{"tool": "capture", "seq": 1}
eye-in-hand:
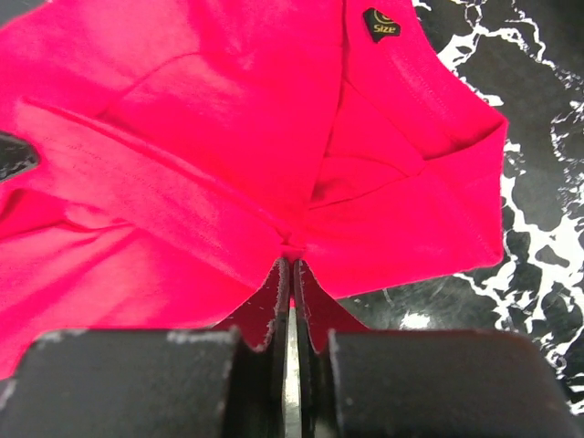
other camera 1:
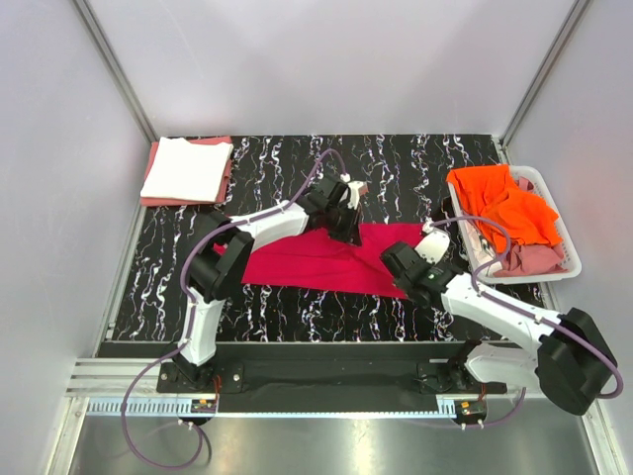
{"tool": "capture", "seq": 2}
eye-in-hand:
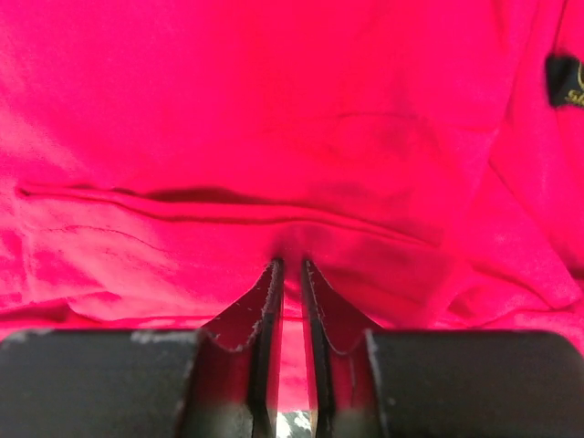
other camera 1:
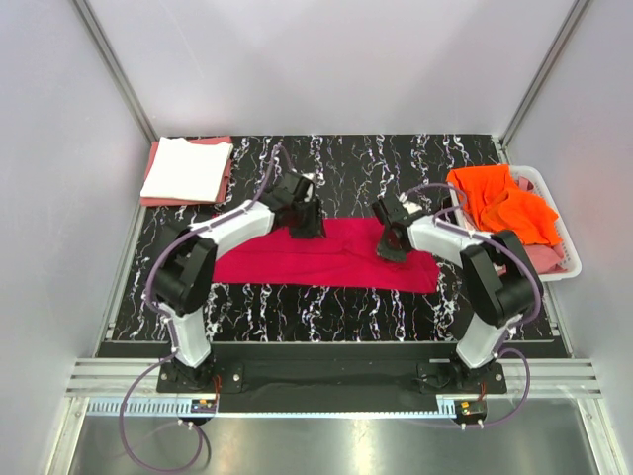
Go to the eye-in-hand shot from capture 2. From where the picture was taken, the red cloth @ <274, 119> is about 13.3 centimeters away.
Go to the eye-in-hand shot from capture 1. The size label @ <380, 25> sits 17.7 centimeters from the camera.
